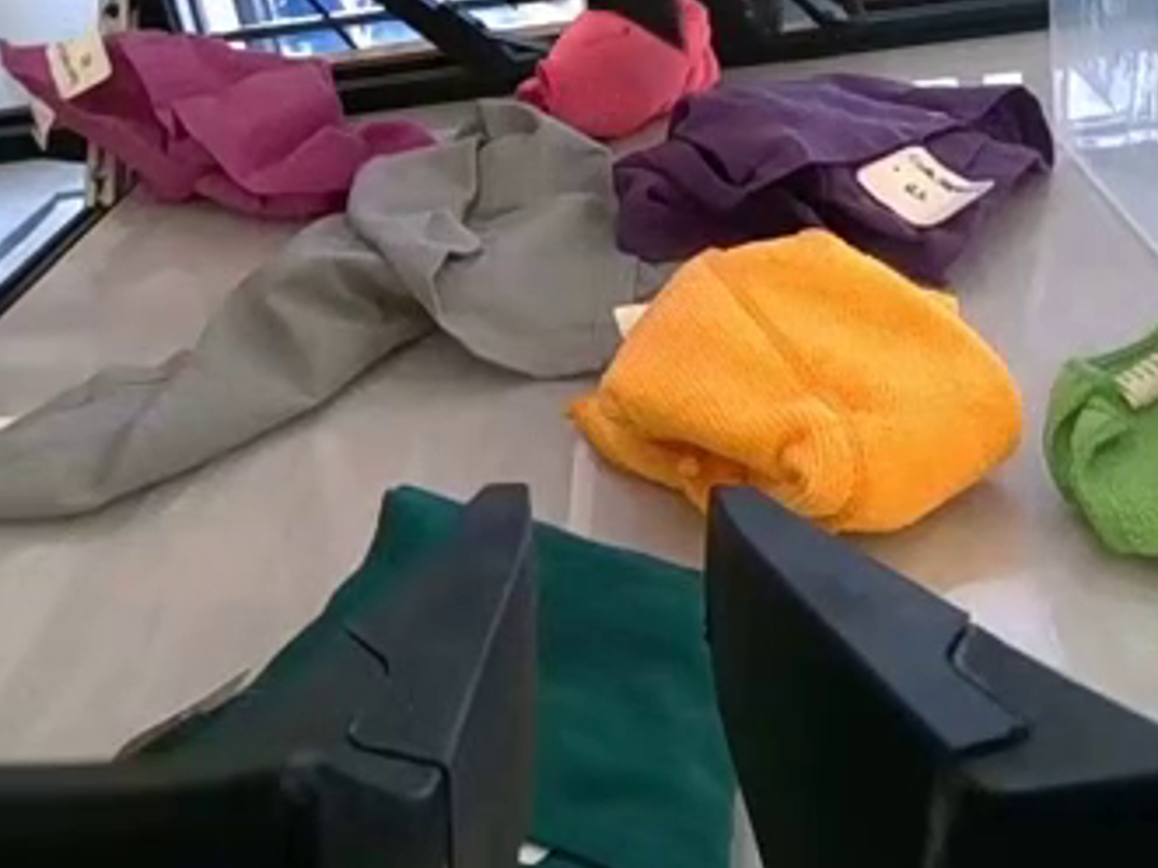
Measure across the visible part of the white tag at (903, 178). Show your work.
Physical size ≈ 4.0 cm
Opposite edges: (872, 162), (962, 209)
Apparent size = √((962 - 872)² + (209 - 162)²) = 102 px
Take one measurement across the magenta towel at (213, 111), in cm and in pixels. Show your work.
Physical size ≈ 9.0 cm
Opposite edges: (200, 199), (223, 47)
Apparent size = √((223 - 200)² + (199 - 47)²) = 154 px
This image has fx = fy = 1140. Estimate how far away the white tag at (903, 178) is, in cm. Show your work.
Distance from the camera = focal length · physical size / apparent size = 1140 · 4.0 / 102 = 44.7 cm
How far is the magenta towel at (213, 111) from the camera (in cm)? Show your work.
Distance from the camera = focal length · physical size / apparent size = 1140 · 9.0 / 154 = 66.6 cm
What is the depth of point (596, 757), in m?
0.250
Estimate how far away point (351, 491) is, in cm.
38.8
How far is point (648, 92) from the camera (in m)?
0.648
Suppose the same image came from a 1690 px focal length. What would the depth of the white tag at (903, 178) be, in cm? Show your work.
Distance from the camera = focal length · physical size / apparent size = 1690 · 4.0 / 102 = 66.3 cm
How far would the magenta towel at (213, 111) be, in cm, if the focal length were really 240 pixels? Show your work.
Distance from the camera = focal length · physical size / apparent size = 240 · 9.0 / 154 = 14.0 cm
